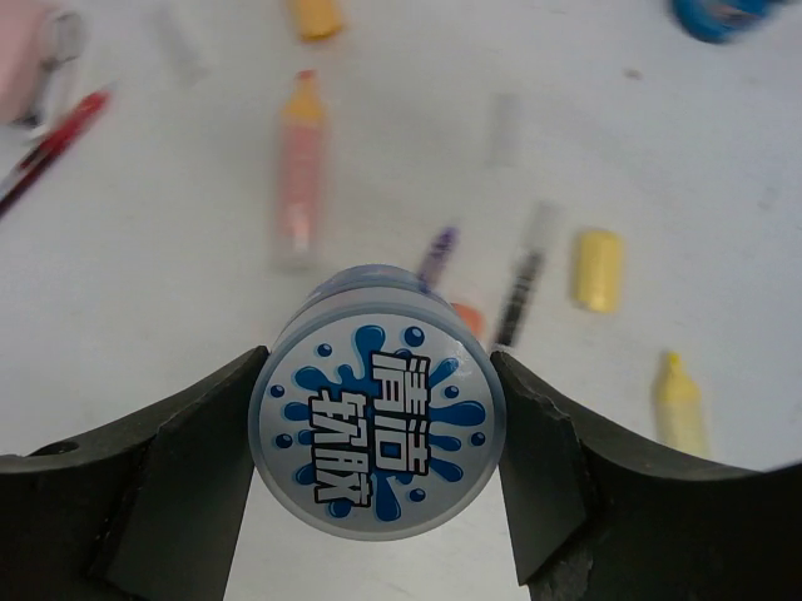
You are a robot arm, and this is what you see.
| the orange highlighter at pixel 305,115 grip opening | 2.1 cm. |
| Distance (the yellow marker at pixel 681,422, the purple pen at pixel 444,244) | 17.1 cm. |
| the orange highlighter at pixel 305,115 estimated length | 10.3 cm. |
| depth of the orange highlighter at pixel 305,115 | 25.4 cm. |
